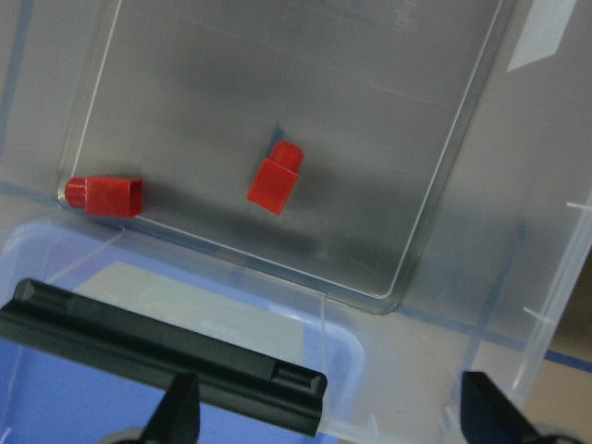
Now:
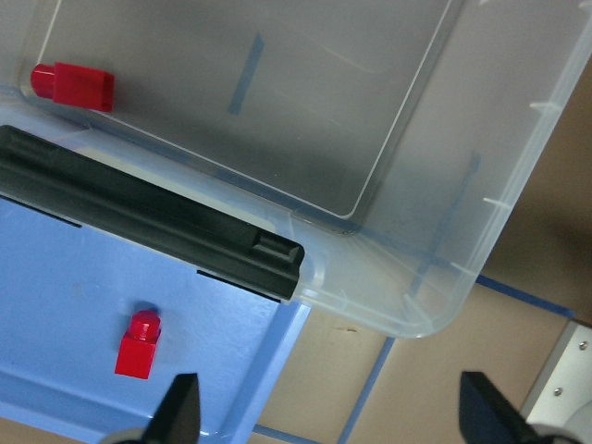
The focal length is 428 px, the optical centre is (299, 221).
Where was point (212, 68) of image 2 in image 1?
[235, 161]
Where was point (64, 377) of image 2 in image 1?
out of view
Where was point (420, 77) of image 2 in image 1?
[451, 146]
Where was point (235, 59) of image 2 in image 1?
[257, 150]
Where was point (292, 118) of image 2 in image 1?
[319, 202]
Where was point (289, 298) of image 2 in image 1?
[313, 435]
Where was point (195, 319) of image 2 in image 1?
hidden
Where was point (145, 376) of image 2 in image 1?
out of view
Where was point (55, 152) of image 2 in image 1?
[73, 301]
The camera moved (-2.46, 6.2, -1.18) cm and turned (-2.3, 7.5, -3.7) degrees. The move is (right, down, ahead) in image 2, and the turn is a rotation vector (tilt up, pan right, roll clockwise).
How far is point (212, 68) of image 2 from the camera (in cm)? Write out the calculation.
In image 1: (235, 161)
Lens distortion: small
Without the rotation = (235, 161) rotated by (2.3, -7.5, 3.7) degrees = (180, 135)
Parallax in y = 135 - 68 = 67 px
Pixels from centre = 135 - 221 = -86 px
Depth = (focal length * move down - pixels from centre * move ahead) / parallax = (428 * 6.2 - (-86) * (-1.18)) / 67 = (2653.6 - 101.48) / 67 = 2552.12 / 67 = 38.1 cm
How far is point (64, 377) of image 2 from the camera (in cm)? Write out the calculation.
In image 1: out of view, so can't triangulate
Depth by eye ≈ 41.9 cm
